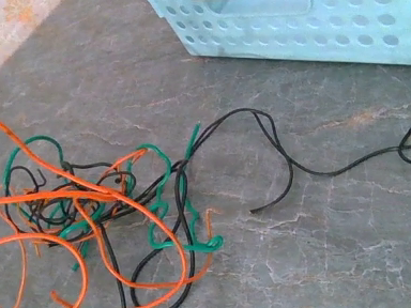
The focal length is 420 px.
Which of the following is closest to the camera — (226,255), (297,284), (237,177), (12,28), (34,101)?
(297,284)

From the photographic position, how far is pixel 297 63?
1.043 ft

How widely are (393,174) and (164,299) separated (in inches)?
5.71

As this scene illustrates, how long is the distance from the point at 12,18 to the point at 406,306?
0.65 m

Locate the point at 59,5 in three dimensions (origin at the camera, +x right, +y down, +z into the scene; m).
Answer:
(-0.230, -0.234, 0.651)

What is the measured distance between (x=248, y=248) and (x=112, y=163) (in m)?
0.15

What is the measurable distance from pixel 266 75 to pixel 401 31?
0.334 ft

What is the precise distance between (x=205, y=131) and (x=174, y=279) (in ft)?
0.38

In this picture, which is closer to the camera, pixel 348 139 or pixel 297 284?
pixel 297 284

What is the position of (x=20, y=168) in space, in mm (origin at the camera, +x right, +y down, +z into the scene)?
(-188, 14, 408)

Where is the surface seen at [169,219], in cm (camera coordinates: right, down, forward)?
(-2.4, 4.4, 27.9)

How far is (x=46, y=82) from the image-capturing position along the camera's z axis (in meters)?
0.50

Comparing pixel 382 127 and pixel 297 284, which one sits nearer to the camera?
pixel 297 284

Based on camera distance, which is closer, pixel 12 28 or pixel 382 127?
pixel 382 127

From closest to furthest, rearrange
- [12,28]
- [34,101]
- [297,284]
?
1. [297,284]
2. [34,101]
3. [12,28]

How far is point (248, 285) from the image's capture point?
227 millimetres

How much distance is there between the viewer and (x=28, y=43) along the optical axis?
2.022 feet

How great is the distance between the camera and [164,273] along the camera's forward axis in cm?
25.4

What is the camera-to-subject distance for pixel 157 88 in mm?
382

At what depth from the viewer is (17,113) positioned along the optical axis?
1.602 ft

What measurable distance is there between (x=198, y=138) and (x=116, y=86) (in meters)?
0.15

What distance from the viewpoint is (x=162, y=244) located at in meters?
0.26

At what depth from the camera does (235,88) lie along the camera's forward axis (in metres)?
0.33
